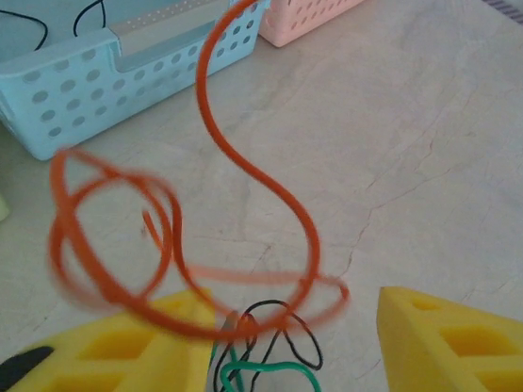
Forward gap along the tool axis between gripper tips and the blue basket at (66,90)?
131 millimeters.
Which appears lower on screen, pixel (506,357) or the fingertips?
Pixel (506,357).
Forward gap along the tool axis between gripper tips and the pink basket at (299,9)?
276 millimeters.
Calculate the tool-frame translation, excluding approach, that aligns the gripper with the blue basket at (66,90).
Left 124 millimeters; up 22 millimeters.
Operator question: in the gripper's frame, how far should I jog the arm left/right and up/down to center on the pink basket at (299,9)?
Right 6 millimeters; up 55 millimeters.
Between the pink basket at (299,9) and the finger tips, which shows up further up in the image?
The pink basket at (299,9).
